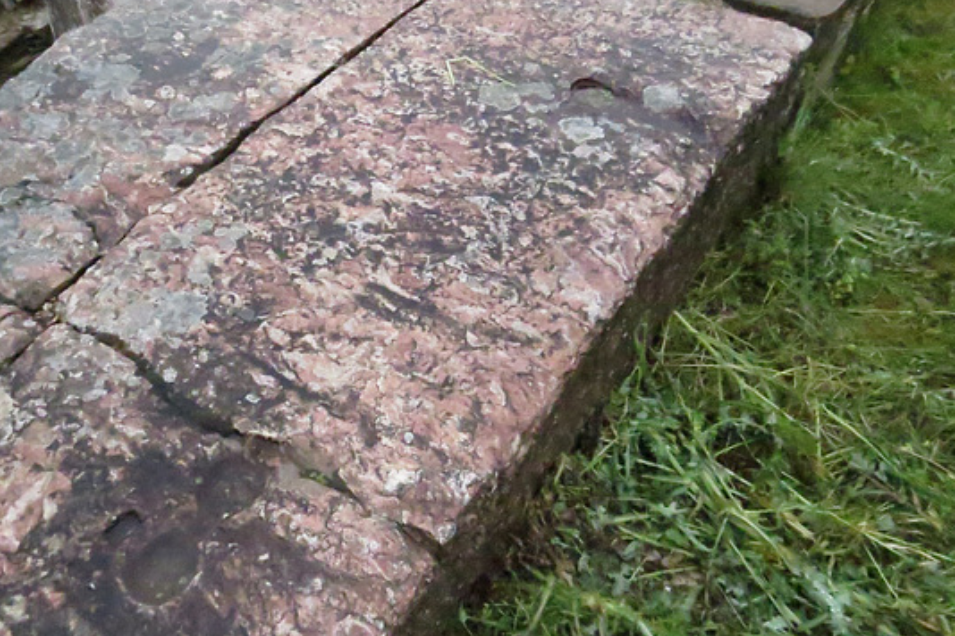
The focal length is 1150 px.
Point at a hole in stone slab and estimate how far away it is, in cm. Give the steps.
Pixel: (161, 569)
Opposite edges: (129, 595), (195, 538)
Span in the image = sqrt((195 - 129)**2 + (595 - 538)**2) = 87 px
Physical span ~ 9.1 cm
Distance = focal length * physical span / span in the image = 1150 * 9.1 / 87 = 120.3 cm
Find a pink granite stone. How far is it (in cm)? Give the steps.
Pixel: (440, 227)
Opposite edges: (188, 404), (757, 18)
Span in the image = sqrt((757 - 188)**2 + (404 - 18)**2) = 688 px
Physical span ~ 88.6 cm
Distance = focal length * physical span / span in the image = 1150 * 88.6 / 688 = 148.1 cm
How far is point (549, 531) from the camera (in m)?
1.441
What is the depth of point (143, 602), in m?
1.177
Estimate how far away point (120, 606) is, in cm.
117.5
